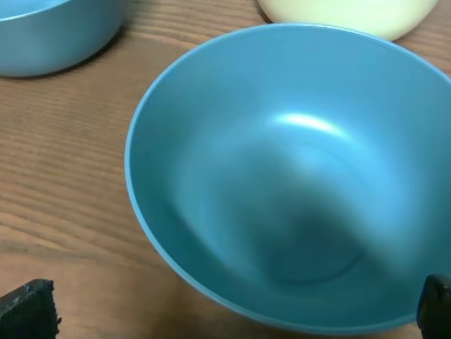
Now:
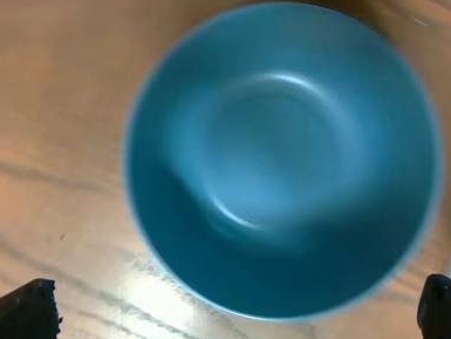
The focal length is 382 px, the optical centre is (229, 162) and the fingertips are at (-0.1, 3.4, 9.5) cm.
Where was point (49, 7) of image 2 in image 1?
[58, 96]
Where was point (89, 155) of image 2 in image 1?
[82, 219]
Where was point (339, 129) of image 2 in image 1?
[362, 163]
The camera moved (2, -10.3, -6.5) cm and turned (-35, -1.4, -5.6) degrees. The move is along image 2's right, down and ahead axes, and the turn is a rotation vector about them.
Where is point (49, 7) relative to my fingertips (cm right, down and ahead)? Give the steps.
Match in image 1: (58, 96)
Lens distortion: small
Corrected for the turn = (58, 96) rotated by (35, 1.4, 5.6) degrees = (27, -241)
Parallax in y = -241 - 7 = -248 px
Pixels from centre = -241 - 162 = -403 px
Depth = (focal length · move down - pixels from centre · move ahead) / parallax = (382 · (-10.3) - (-403) · (-6.5)) / (-248) = (-3934.6 - 2619.5) / (-248) = -6554.1 / (-248) = 26.4 cm
Right of the camera ≈ -12.6 cm
Down from the camera ≈ -10.8 cm
From the fingertips = (right, down, depth) - fingertips = (-12.6, -10.8, 26.4) - (-0.1, 3.4, 9.5) = (-12.5, -14.2, 16.9) cm
Between the fingers? no
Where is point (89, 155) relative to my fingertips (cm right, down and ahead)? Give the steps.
Match in image 1: (82, 219)
Lens distortion: small
Corrected for the turn = (82, 219) rotated by (35, 1.4, 5.6) degrees = (83, -45)
Parallax in y = -45 - 155 = -200 px
Pixels from centre = -45 - 162 = -207 px
Depth = (focal length · move down - pixels from centre · move ahead) / parallax = (382 · (-10.3) - (-207) · (-6.5)) / (-200) = (-3934.6 - 1345.5) / (-200) = -5280.1 / (-200) = 26.4 cm
Right of the camera = (x - centre x) · depth / focal length = (89 - 229) · 26.4 / 382 = -9.7 cm
Down from the camera = (y - centre y) · depth / focal length = (155 - 162) · 26.4 / 382 = -0.5 cm
From the fingertips = (right, down, depth) - fingertips = (-9.7, -0.5, 26.4) - (-0.1, 3.4, 9.5) = (-9.6, -3.9, 16.9) cm
Between the fingers? no
